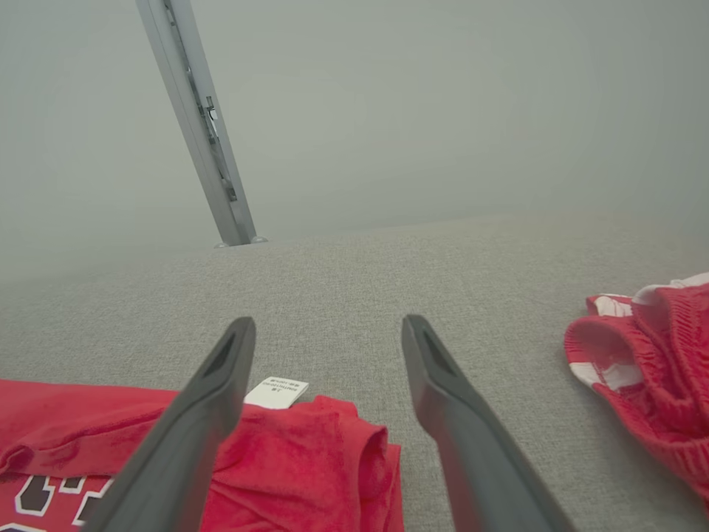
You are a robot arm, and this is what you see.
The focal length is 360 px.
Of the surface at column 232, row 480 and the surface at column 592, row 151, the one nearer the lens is the surface at column 232, row 480.
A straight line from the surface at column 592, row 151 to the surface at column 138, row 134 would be 78.7 centimeters long.
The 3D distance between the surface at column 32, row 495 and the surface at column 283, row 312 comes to 19.4 centimeters.
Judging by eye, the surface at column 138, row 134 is 64.0 centimeters from the camera.
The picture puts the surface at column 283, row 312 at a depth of 29.8 centimeters.
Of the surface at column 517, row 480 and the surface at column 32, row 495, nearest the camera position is the surface at column 517, row 480.
